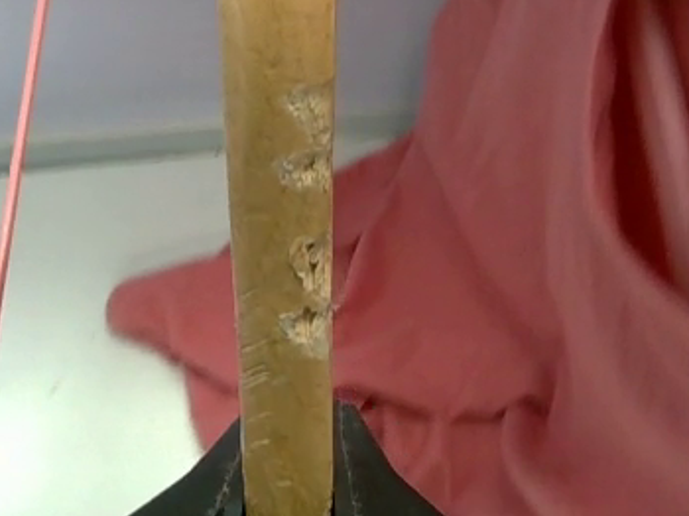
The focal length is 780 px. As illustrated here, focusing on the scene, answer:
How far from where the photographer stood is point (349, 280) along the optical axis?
52.7 cm

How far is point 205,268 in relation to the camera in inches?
20.97

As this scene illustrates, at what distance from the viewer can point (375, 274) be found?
0.529 metres

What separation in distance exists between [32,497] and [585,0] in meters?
0.434

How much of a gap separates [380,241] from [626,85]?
290 mm

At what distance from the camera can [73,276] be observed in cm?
56.7

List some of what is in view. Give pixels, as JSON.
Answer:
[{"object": "hanger", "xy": [280, 138]}]

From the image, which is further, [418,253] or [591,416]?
[418,253]

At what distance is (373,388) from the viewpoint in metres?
0.474

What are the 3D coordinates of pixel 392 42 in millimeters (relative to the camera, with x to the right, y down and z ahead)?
(36, -160, 595)

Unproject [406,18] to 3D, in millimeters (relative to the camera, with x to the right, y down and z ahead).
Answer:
(44, -171, 575)

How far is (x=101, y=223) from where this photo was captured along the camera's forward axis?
0.588m

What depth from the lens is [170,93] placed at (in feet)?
2.011

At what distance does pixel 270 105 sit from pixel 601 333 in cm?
23.6

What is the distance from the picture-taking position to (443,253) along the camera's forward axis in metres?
0.510

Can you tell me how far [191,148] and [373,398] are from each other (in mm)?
265

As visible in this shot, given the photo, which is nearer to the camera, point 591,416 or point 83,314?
point 591,416

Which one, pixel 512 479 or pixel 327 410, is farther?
pixel 512 479
